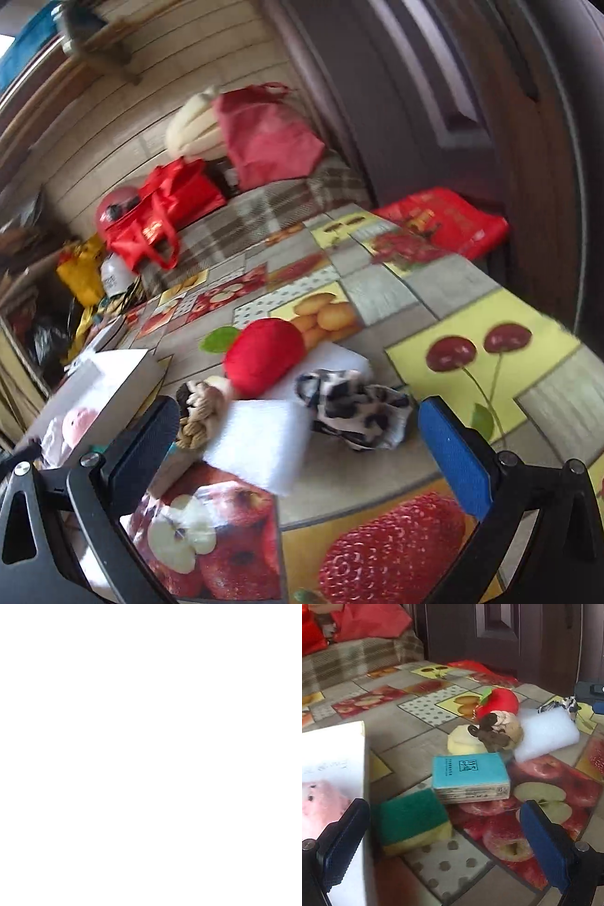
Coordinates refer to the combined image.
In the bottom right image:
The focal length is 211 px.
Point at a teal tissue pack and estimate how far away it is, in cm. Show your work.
Pixel: (469, 778)
Edge pixels: (431, 781), (508, 775)
Size in pixels = √((508 − 431)² + (781 − 775)²) = 77 px
True size ≈ 7.1 cm
Depth = focal length × true size ÷ size in pixels = 211 × 7.1 ÷ 77 = 19.5 cm
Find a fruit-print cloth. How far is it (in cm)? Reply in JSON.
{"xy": [392, 699], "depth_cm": 43.6}
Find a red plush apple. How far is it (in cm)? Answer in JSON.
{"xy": [498, 703], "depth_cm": 26.8}
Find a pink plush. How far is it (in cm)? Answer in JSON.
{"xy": [310, 809], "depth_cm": 14.1}
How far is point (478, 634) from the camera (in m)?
0.81
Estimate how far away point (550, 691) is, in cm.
54.1
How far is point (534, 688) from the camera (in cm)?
44.5
